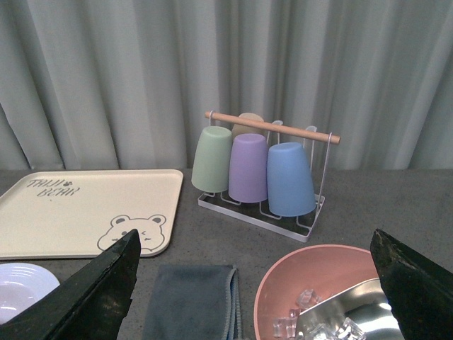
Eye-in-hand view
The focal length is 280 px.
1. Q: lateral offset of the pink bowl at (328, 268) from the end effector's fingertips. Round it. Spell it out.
Right by twelve centimetres
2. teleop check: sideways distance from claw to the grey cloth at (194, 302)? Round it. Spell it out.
Left by five centimetres
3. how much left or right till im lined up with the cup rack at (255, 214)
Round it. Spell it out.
Right by five centimetres
